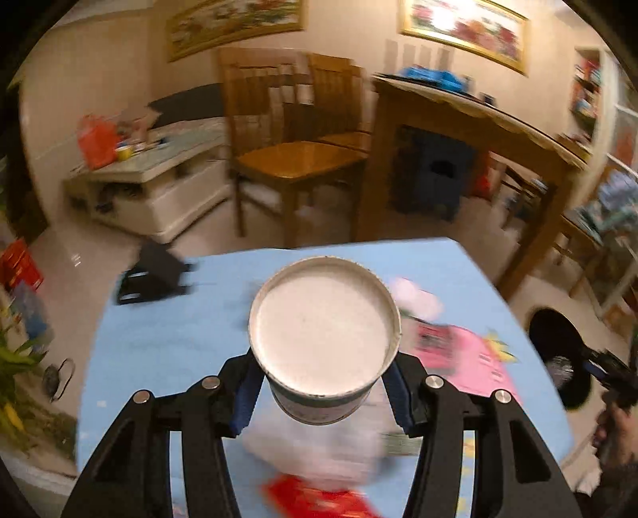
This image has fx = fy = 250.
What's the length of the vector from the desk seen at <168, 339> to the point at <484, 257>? 146.6 centimeters.
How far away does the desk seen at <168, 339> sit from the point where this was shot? 24.9 centimeters.
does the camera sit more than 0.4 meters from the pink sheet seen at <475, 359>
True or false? False.
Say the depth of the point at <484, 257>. 117.1 centimeters.
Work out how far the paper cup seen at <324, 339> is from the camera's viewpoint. 8.3 centimeters.
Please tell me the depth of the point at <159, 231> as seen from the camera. 102.2 centimeters.
